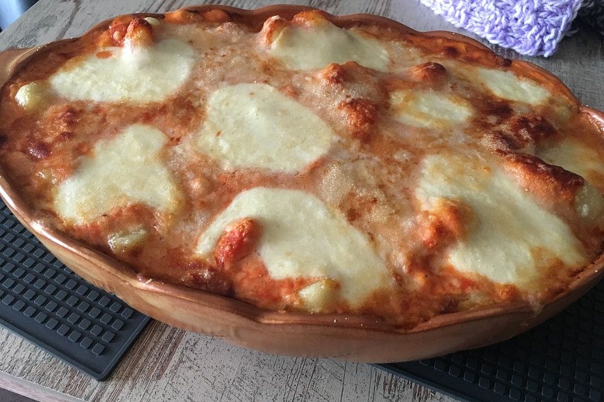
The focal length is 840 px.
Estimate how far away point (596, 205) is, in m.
0.427
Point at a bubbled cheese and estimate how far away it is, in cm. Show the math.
Location: (304, 242)
Edges: (227, 208), (389, 281)
Span in the image = √((389 − 227)² + (281 − 208)²) = 178 px
Real span ≈ 8.6 cm
Distance from the camera = focal length × real span / span in the image = 840 × 8.6 / 178 = 40.6 cm
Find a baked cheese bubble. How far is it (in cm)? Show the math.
Location: (262, 130)
Edges: (206, 120), (333, 141)
Span in the image = √((333 − 206)² + (141 − 120)²) = 129 px
Real span ≈ 6.9 cm
Distance from the camera = focal length × real span / span in the image = 840 × 6.9 / 129 = 44.9 cm
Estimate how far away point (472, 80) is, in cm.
49.4
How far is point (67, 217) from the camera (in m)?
0.415
